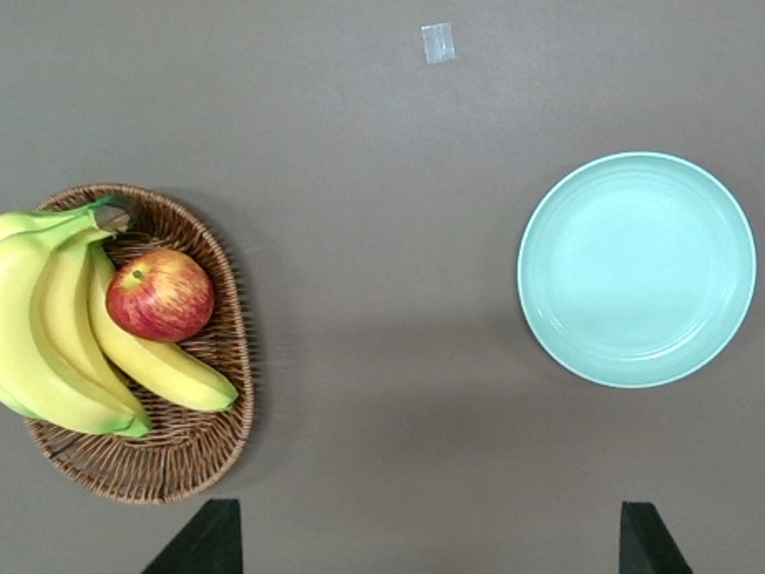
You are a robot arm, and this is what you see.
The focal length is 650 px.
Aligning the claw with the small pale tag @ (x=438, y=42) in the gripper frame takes 0.019 m left and 0.220 m up.
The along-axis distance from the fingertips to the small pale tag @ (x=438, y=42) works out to 0.387 m.
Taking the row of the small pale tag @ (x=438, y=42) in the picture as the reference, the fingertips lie below it.
